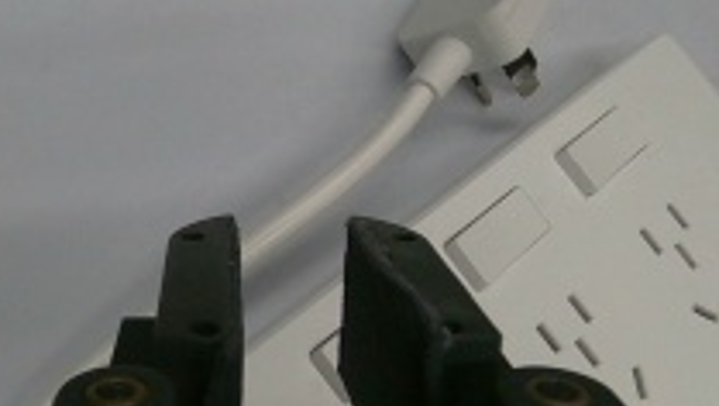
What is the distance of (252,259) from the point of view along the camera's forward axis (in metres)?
0.171

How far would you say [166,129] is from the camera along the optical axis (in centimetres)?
19.2

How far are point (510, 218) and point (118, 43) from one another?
11.0 centimetres

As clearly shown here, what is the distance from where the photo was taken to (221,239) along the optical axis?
10.2cm

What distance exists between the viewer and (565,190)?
7.96 inches

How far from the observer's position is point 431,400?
80 millimetres

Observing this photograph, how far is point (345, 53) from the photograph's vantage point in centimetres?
22.1

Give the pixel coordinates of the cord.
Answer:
(338, 173)

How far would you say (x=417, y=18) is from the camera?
221mm

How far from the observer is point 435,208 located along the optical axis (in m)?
0.186

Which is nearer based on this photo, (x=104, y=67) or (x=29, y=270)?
(x=29, y=270)

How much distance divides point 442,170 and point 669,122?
6.2cm

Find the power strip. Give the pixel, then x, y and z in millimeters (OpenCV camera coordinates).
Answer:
(610, 290), at (62, 22, 197)

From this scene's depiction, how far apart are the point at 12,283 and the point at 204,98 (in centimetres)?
7.0

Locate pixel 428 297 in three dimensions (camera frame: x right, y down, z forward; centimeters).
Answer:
(0.7, 1.1, 8.7)

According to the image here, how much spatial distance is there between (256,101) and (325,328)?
0.235ft

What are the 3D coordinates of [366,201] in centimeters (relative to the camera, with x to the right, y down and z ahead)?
(0.1, 0.0, 20.8)

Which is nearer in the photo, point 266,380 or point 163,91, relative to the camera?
point 266,380

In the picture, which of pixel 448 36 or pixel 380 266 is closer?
pixel 380 266
